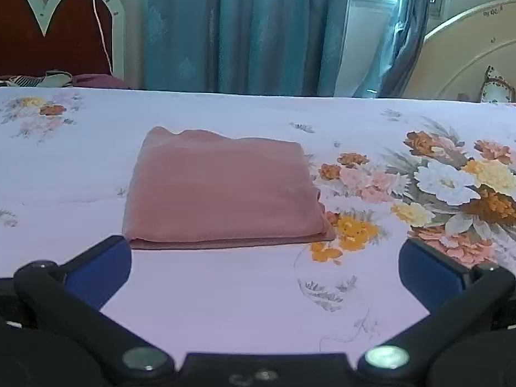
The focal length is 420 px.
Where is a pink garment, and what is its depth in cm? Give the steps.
Location: (201, 188)
Endpoints: (129, 187), (316, 187)
Size in pixels = 316 − 129 = 187 px
True size ≈ 24.6 cm
Depth = focal length × true size ÷ size in pixels = 420 × 24.6 ÷ 187 = 55.3 cm
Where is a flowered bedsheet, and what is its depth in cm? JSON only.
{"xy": [4, 178], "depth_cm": 53.2}
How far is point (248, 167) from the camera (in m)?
0.593
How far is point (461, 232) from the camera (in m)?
0.518
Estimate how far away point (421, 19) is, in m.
1.665
